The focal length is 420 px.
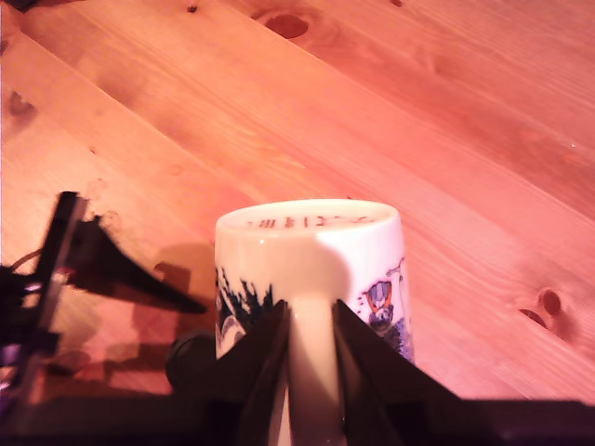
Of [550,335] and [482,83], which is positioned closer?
[550,335]

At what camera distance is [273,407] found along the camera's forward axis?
0.102m

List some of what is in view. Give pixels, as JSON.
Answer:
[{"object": "cup", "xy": [311, 245]}]

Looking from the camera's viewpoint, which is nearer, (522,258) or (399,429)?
(399,429)

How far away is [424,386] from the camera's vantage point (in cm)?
8.2

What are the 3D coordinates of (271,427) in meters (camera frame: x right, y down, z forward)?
(-0.008, 0.049, 0.101)

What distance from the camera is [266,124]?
35.0 cm

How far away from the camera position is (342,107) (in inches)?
13.96

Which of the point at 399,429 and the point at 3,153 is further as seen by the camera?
the point at 3,153

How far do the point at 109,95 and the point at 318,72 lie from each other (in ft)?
0.592

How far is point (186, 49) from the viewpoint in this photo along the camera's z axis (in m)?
0.382

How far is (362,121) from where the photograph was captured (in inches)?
13.73

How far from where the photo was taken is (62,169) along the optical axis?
13.26 inches

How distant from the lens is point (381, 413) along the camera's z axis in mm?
76

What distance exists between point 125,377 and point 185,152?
17.1cm

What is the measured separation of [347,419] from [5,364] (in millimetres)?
173

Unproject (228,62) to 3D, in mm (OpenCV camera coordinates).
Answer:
(-66, -142, 375)

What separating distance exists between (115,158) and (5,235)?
97 mm
